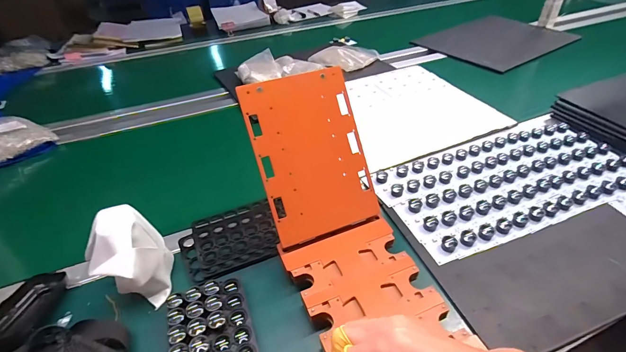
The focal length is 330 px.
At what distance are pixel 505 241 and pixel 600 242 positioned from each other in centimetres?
13.7

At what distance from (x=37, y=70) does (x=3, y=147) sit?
54.4 centimetres

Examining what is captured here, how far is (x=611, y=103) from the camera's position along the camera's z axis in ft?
2.881

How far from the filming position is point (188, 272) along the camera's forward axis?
0.493 meters

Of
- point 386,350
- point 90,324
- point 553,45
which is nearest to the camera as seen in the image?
point 386,350

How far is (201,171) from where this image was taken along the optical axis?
3.617ft

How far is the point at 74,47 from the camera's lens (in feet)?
3.956

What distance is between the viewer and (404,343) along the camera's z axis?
0.233 metres

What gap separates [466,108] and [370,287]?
59.6 cm

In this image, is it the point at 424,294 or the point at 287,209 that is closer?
the point at 424,294

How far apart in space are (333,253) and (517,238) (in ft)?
0.945

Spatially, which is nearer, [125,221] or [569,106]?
[125,221]

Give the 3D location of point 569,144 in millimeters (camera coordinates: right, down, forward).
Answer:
(525, -64, 677)

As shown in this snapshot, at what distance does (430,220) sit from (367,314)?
0.197m

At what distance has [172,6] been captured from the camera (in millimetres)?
2295

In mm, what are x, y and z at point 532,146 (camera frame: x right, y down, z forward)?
(443, -60, 667)

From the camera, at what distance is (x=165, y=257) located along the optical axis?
18.40 inches

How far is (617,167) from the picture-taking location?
2.015 feet

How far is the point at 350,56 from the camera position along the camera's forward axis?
103.1 cm

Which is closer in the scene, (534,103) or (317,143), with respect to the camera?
(317,143)

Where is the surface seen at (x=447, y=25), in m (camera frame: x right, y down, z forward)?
(0.521, -0.581, 1.281)

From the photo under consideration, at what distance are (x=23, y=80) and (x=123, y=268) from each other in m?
1.025

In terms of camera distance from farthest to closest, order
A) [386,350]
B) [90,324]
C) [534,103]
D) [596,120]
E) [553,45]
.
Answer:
[534,103], [553,45], [596,120], [90,324], [386,350]
